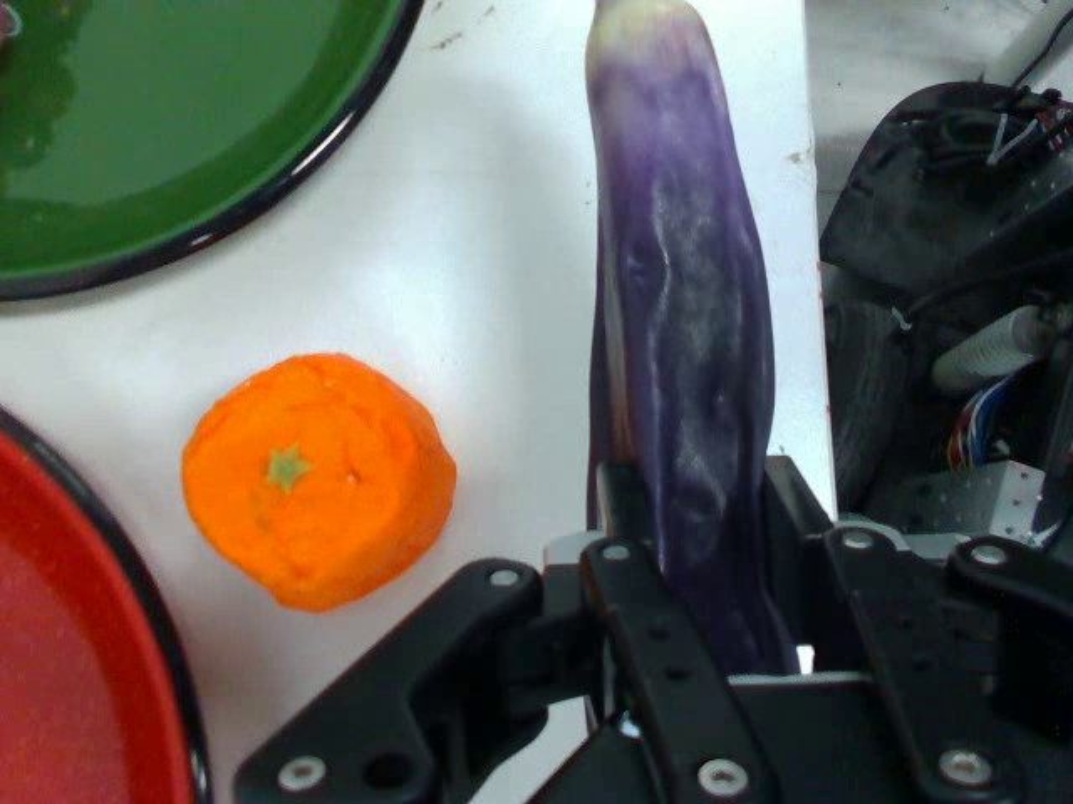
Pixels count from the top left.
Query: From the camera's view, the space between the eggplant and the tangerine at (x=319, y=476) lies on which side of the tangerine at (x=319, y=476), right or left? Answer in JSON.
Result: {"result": "right"}
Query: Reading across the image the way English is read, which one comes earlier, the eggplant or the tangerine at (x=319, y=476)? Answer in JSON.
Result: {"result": "the tangerine"}
